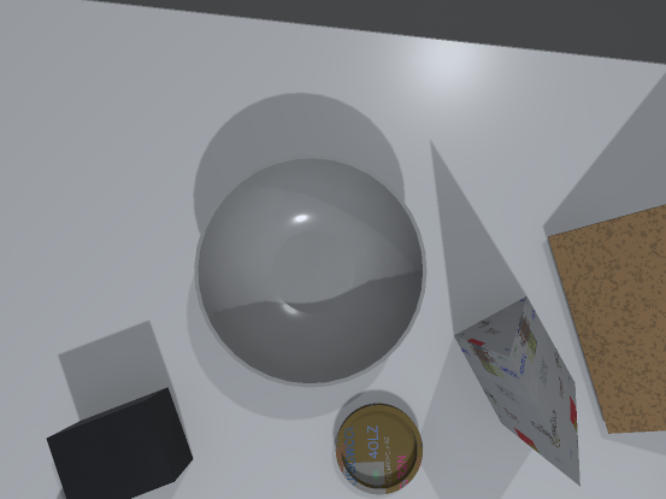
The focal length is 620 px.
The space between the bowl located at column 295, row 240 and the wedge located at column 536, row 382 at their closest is 4.5 cm.
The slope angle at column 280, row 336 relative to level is 46°.
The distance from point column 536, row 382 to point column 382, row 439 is 17.4 cm.
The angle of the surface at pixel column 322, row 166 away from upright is 16°.
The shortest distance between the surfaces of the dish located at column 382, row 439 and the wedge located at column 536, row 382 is 6.5 cm.
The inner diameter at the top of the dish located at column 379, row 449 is 6.3 cm.
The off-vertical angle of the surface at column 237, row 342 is 19°.
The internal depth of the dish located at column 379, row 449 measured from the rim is 0.9 cm.
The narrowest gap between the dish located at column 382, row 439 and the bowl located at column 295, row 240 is 5.0 cm.
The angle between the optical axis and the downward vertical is 4°.
